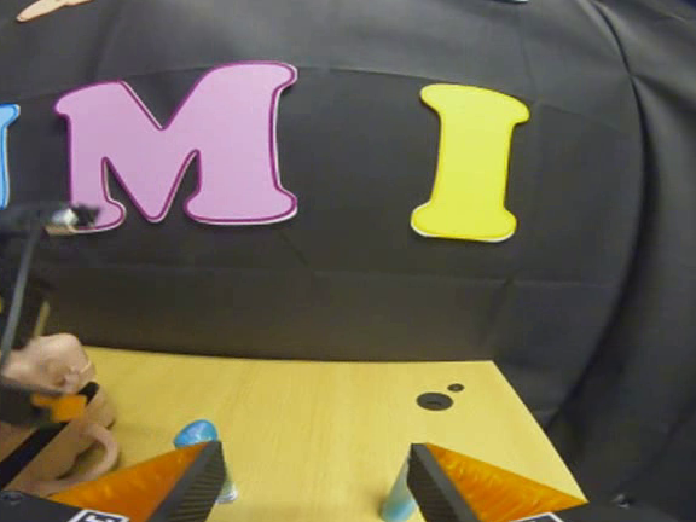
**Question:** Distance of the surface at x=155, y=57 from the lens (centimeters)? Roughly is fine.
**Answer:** 43 centimeters, roughly.

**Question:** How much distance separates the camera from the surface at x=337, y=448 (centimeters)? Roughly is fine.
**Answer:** I'd say 43 centimeters.

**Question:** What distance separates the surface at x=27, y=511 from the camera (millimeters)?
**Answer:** Looks like 51 millimeters.

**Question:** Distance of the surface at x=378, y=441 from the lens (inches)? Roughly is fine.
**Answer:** 18 inches or so.

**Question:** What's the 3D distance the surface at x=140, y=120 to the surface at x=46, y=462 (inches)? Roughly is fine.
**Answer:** I'd say 20 inches.

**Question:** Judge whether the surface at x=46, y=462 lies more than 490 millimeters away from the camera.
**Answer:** no

